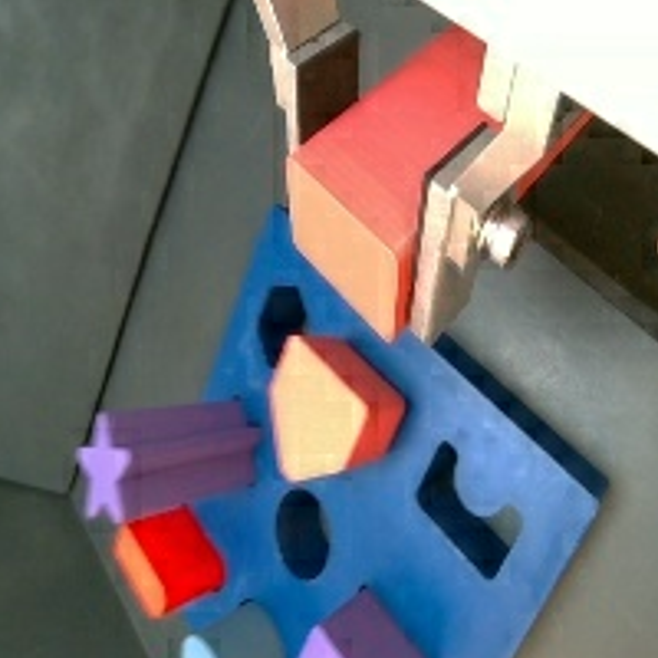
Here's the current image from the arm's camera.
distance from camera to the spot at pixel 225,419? The depth is 12.8 inches.
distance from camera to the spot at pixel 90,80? The depth is 16.7 inches.
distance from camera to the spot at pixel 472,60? The depth is 6.2 inches.
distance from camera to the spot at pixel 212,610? The depth is 14.2 inches.
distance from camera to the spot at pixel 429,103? The depth is 5.9 inches.
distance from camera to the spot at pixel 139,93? The depth is 17.1 inches.
